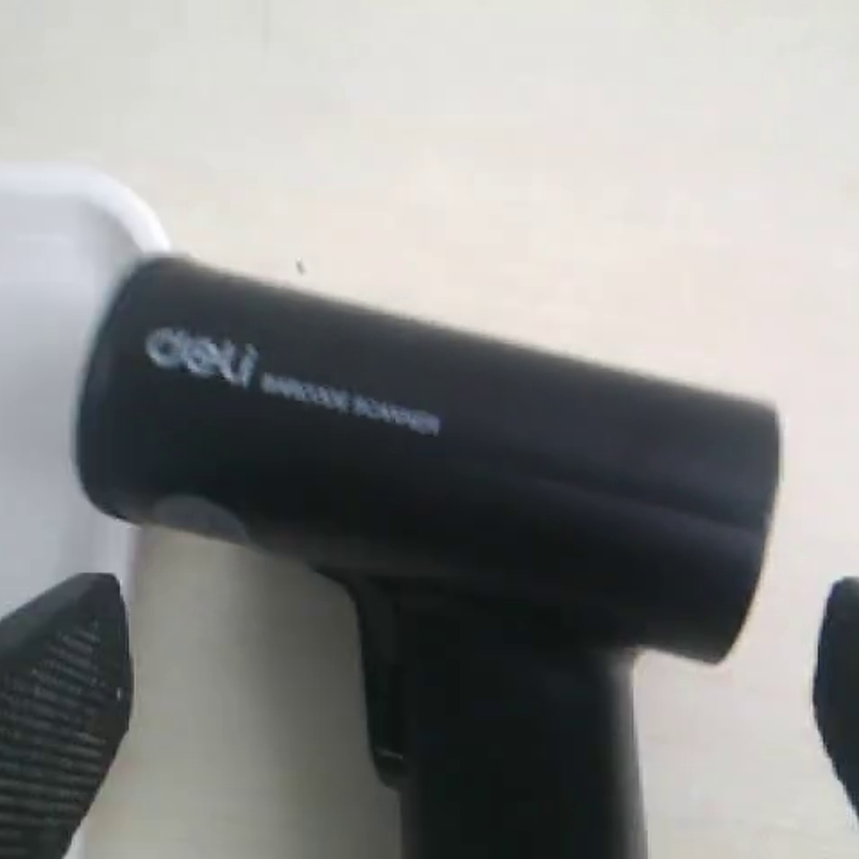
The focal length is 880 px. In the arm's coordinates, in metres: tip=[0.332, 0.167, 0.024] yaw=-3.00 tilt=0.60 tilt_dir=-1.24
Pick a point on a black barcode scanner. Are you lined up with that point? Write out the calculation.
Black barcode scanner: at (532, 518)
Where the gripper would land if it went straight down: (493, 637)
Gap right in the image ≈ 0.007 m
Gap up in the image ≈ 0.017 m
Image right, in the arm's axes = (cos(yaw), sin(yaw)) = (cos(-3.00), sin(-3.00)) = (-0.990, -0.141)
Image up, in the arm's axes = (-sin(yaw), cos(yaw)) = (0.141, -0.990)
Move = gap right · image right + gap up · image up = 0.007 · (-0.990, -0.141) + 0.017 · (0.141, -0.990) = (-0.005, -0.018) m
New position = tip + move = (0.332, 0.167) + (-0.005, -0.018) = (0.327, 0.149) m
Distance to move = √((-0.005)² + (-0.018)²) = 0.019 m
Lined up (within 0.02 m)? 0.019 < 0.02, so yes
